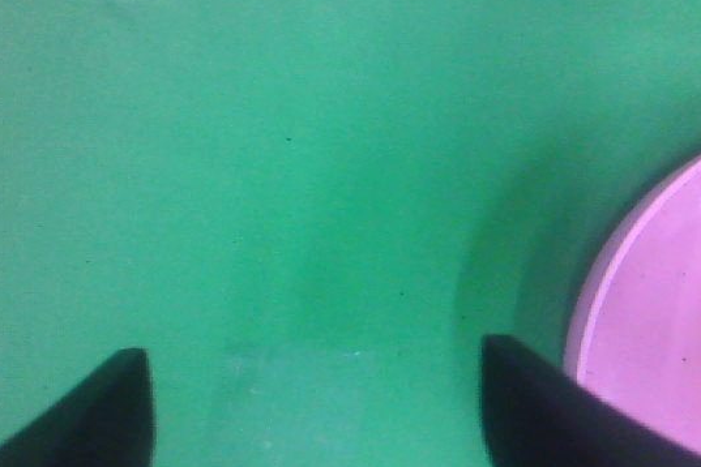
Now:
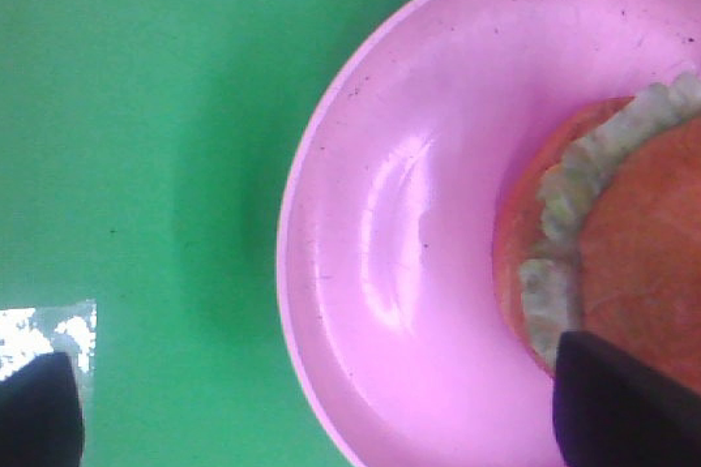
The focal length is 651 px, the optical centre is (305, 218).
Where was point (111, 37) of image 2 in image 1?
[459, 142]
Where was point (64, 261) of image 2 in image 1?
[376, 325]
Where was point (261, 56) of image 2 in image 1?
[580, 179]
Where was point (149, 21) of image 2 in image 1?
[493, 134]
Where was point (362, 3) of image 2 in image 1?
[676, 149]
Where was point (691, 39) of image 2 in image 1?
out of view
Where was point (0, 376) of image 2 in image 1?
on the gripper
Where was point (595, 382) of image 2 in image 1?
on the gripper
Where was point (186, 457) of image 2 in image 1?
out of view
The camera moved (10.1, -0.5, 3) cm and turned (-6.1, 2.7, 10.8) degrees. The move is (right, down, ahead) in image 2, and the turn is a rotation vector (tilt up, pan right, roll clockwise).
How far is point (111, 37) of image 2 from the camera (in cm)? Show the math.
Match in image 1: (459, 142)
Lens distortion: small
With the camera's turn undone = (459, 142) rotated by (6.1, -2.7, -10.8) degrees = (406, 47)
Shift in x = 406 - 111 = 295 px
Pixels from centre = 406 - 305 = 101 px
Depth = (focal length × move right - pixels from centre × move ahead) / shift = (651 × 10.1 - 101 × 3) / 295 = (6575.1 - 303) / 295 = 6272.1 / 295 = 21.3 cm
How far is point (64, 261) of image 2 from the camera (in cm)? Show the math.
Match in image 1: (376, 325)
Lens distortion: small
With the camera's turn undone = (376, 325) rotated by (6.1, -2.7, -10.8) degrees = (357, 243)
Shift in x = 357 - 64 = 293 px
Pixels from centre = 357 - 305 = 52 px
Depth = (focal length × move right - pixels from centre × move ahead) / shift = (651 × 10.1 - 52 × 3) / 293 = (6575.1 - 156) / 293 = 6419.1 / 293 = 21.9 cm
